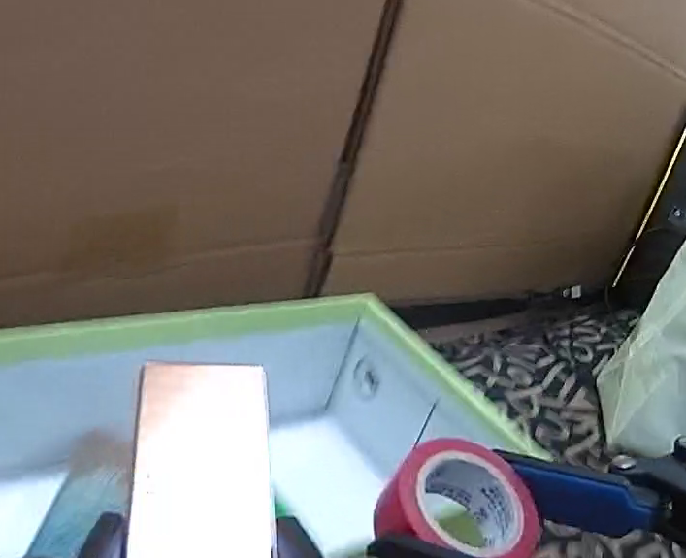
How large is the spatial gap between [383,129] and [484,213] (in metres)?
0.166

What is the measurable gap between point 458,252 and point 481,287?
0.219ft

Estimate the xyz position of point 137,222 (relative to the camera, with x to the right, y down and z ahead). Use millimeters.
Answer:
(-109, -31, 377)

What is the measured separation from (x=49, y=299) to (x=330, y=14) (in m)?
0.224

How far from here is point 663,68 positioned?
2.378 feet

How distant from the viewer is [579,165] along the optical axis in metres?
0.684

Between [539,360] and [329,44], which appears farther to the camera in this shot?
[539,360]

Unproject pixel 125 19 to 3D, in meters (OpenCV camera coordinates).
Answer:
(-0.096, -0.124, 0.313)

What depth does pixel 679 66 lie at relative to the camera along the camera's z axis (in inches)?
29.68

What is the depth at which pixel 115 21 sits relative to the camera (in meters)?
0.310

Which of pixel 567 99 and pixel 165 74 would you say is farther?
pixel 567 99

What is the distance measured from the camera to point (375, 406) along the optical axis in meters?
0.434

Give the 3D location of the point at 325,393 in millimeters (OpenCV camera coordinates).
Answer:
(-11, 72, 454)

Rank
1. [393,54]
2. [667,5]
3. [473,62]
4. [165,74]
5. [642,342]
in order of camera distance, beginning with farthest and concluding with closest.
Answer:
[667,5] → [642,342] → [473,62] → [393,54] → [165,74]

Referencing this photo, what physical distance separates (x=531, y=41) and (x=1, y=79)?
406 mm

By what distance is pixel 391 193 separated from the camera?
51.4cm

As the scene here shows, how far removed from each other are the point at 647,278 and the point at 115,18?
74.6 centimetres

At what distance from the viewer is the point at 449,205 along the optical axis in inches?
22.36

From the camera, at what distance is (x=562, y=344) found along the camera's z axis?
0.690 meters

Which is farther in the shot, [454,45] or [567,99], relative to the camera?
[567,99]

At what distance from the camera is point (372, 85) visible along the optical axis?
0.449 m

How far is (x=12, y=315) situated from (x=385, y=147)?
0.266 m

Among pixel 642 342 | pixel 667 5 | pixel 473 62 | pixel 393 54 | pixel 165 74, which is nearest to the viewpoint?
pixel 165 74
